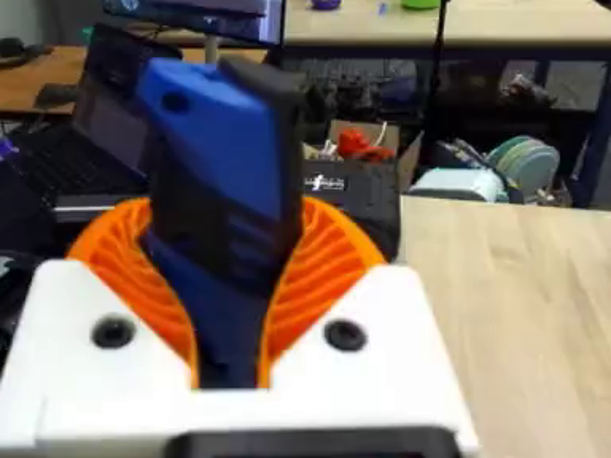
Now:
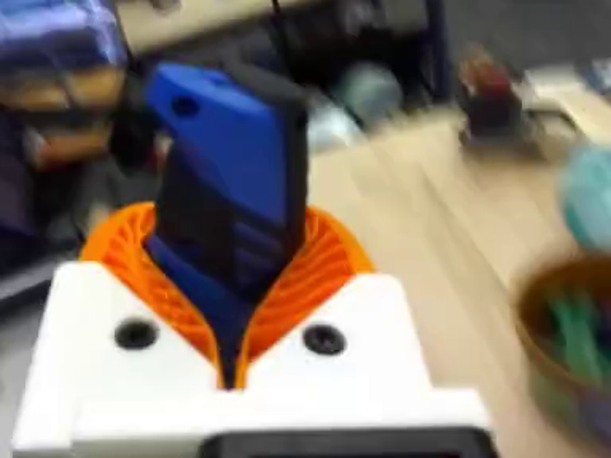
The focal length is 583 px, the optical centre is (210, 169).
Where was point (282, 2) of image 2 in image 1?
[447, 36]
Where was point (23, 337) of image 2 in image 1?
hidden
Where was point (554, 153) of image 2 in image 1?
out of view
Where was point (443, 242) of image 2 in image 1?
[575, 342]
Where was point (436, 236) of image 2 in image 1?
[569, 332]
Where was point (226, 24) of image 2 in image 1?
[383, 42]
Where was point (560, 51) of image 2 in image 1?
out of view
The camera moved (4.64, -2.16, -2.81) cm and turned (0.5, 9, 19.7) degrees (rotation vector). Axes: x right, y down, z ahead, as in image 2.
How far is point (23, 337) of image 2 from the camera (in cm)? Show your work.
Same point in image 1: hidden, so can't triangulate
Estimated depth: about 75.6 cm
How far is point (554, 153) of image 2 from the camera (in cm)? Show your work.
Same point in image 1: out of view, so can't triangulate
Estimated depth: about 75.3 cm
